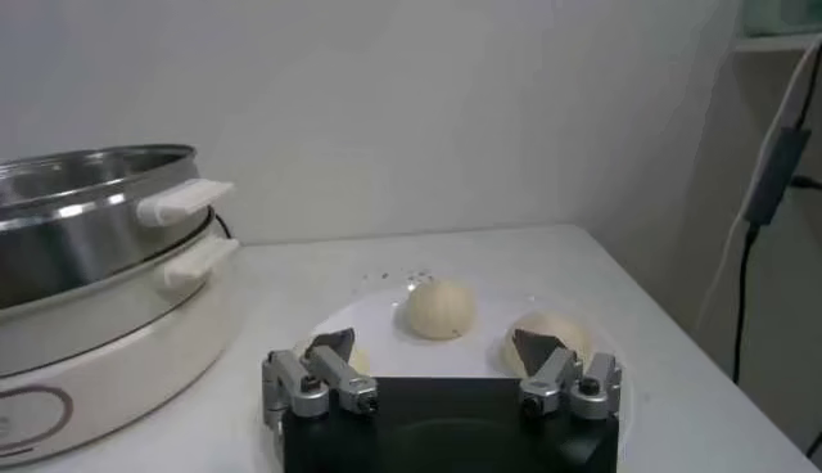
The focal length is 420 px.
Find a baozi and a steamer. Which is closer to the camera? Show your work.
Baozi: at (441, 309), depth ≈ 46.4 cm
Steamer: at (98, 206), depth ≈ 31.8 cm
Depths: 31.8 < 46.4
Answer: steamer
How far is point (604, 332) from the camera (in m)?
0.466
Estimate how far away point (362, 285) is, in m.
0.604
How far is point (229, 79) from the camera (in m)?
0.667
